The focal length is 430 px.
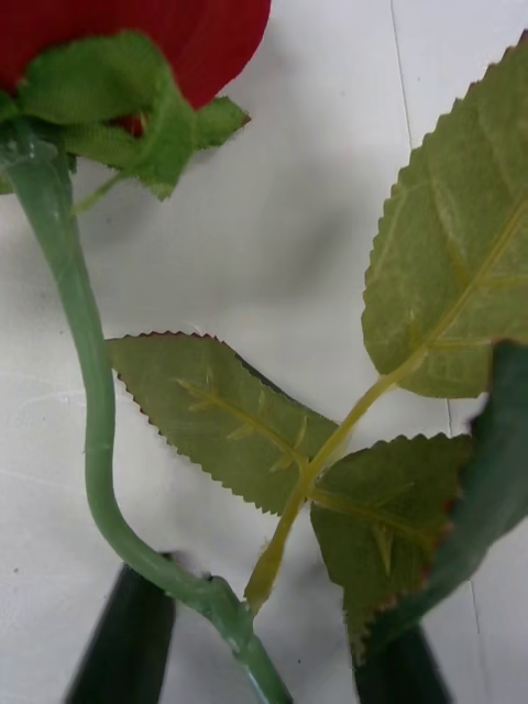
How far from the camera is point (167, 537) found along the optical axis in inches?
4.04

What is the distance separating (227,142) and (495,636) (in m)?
0.135

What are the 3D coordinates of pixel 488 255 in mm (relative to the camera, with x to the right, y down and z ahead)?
(33, -14, 63)

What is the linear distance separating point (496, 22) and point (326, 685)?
16.2 cm

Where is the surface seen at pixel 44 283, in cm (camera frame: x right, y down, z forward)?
(-5.0, -1.6, 10.0)

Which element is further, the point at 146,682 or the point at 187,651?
the point at 187,651

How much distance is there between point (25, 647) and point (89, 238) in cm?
10.0

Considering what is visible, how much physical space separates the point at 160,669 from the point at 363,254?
0.305 ft

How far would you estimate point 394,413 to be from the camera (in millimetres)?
101

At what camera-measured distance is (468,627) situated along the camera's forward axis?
10.4 centimetres

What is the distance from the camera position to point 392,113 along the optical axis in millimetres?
98

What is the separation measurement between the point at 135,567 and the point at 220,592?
1.8 cm

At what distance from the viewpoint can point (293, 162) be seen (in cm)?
9.9

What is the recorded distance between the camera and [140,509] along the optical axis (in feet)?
0.336

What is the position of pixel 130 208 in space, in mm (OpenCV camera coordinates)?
(-30, -33, 99)

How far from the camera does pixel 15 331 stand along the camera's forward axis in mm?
100

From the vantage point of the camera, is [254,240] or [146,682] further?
[254,240]

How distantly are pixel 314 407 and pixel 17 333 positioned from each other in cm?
7.2

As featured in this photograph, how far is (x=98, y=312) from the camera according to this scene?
0.094 metres

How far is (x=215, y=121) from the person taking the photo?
90 millimetres

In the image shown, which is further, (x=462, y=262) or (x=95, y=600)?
(x=95, y=600)
